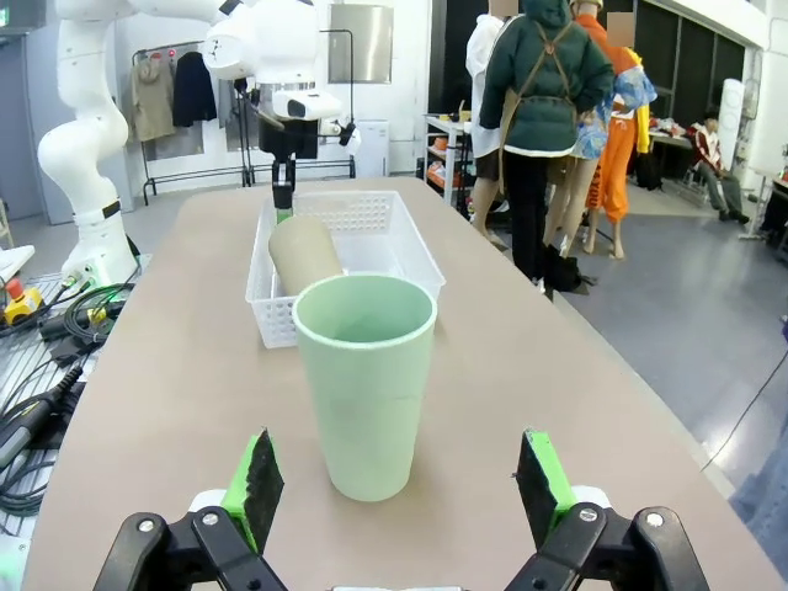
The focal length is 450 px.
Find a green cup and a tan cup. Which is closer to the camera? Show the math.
Green cup: at (367, 383), depth ≈ 24.6 cm
Tan cup: at (301, 250), depth ≈ 50.8 cm
Compare the depths: 24.6 < 50.8
Answer: green cup
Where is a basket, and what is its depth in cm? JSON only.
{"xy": [413, 253], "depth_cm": 58.7}
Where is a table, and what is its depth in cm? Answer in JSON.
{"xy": [186, 371], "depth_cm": 44.6}
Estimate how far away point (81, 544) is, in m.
0.26
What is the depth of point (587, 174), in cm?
216.1
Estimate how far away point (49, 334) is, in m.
0.69
